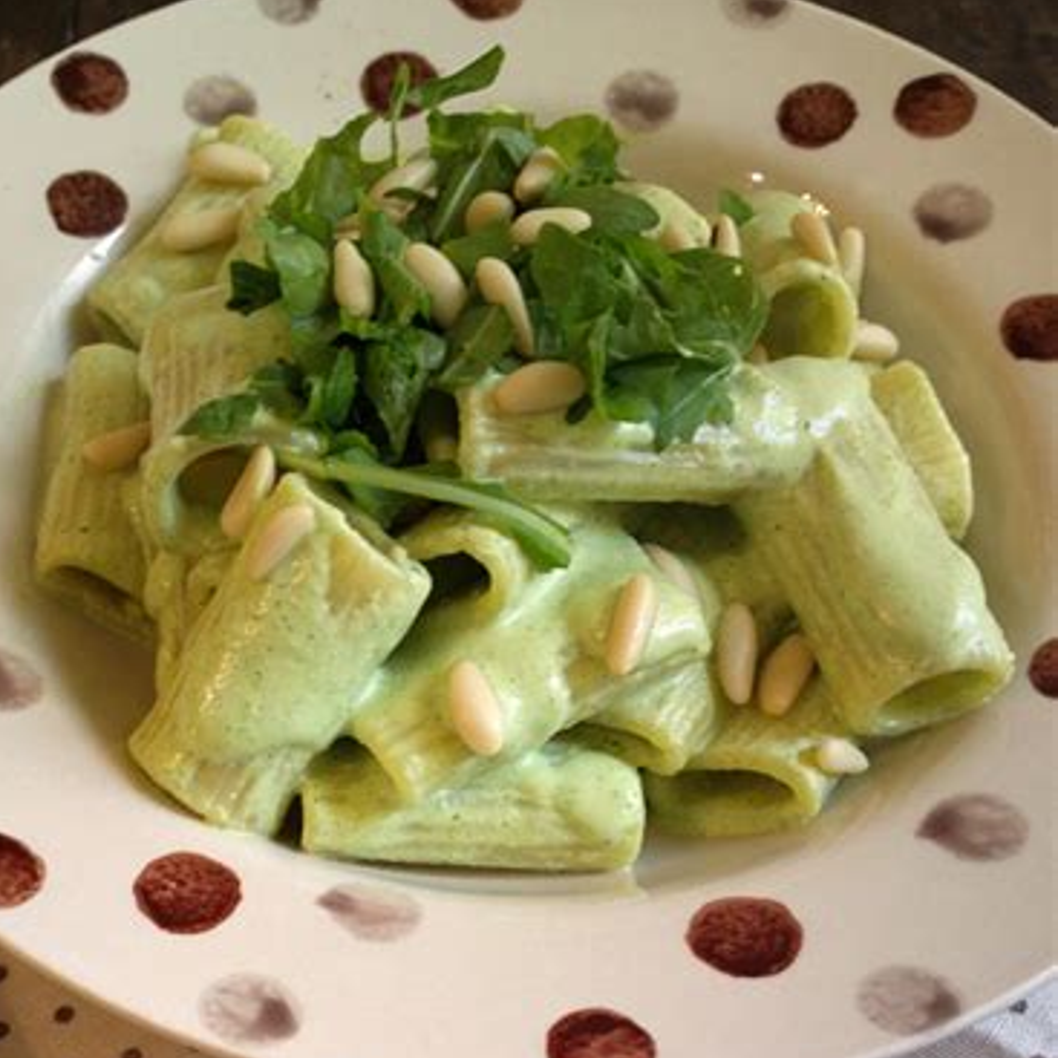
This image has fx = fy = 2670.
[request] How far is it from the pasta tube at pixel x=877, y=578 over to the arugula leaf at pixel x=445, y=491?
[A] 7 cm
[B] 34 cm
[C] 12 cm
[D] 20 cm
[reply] A
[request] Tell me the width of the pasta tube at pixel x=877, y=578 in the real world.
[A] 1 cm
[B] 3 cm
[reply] B
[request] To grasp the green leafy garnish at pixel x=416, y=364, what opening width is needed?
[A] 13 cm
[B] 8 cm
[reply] B
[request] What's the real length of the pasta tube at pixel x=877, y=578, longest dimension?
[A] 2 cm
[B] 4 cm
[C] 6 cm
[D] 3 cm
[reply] C
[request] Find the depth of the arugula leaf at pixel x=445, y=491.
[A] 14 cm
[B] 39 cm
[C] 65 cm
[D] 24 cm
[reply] B
